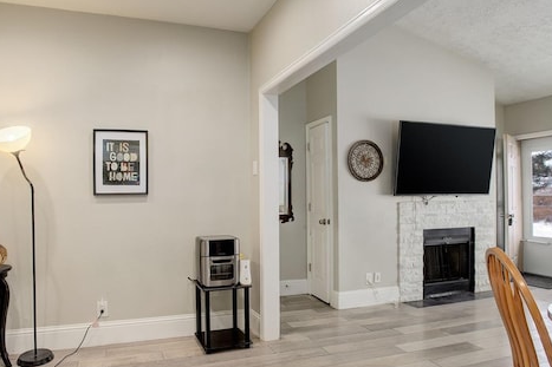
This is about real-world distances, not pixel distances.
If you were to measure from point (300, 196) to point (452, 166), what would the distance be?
192cm

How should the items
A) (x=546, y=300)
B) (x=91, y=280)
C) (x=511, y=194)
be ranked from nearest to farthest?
(x=91, y=280) < (x=546, y=300) < (x=511, y=194)

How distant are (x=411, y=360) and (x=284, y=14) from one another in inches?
112

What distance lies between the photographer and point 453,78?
525 cm

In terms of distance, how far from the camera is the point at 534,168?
6512 millimetres

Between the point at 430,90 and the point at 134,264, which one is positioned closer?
the point at 134,264

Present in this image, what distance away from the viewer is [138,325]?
3.27 m

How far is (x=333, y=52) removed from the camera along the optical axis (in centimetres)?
245

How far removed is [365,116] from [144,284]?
10.2 ft

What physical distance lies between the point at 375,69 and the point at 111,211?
3410mm

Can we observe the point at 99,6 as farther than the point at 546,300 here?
No

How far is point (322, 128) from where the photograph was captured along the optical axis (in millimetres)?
4844

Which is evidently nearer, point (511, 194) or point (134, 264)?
point (134, 264)

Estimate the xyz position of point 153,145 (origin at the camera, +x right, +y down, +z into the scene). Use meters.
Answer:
(-1.11, -0.34, 3.43)

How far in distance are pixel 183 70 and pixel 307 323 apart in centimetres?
273

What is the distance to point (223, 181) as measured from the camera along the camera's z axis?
12.0 feet

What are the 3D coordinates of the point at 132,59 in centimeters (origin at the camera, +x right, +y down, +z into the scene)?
(-128, -110, 341)

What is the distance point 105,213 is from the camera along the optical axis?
10.7ft

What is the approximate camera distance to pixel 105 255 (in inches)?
127

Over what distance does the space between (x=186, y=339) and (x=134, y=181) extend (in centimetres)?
148

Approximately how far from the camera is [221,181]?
365 centimetres

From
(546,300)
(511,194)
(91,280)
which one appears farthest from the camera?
(511,194)

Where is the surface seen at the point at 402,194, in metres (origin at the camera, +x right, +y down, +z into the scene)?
(1.52, 0.13, 4.75)
